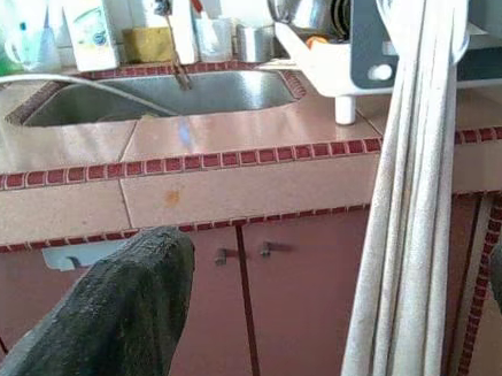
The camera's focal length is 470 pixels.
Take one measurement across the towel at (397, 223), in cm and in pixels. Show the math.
Actual span ≈ 8.9 cm
Edges: (368, 221), (449, 227)
Span in pixels = √((449 - 368)² + (227 - 221)²) = 81 px
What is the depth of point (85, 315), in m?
0.06
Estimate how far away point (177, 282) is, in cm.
8.9
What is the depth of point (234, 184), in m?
0.51
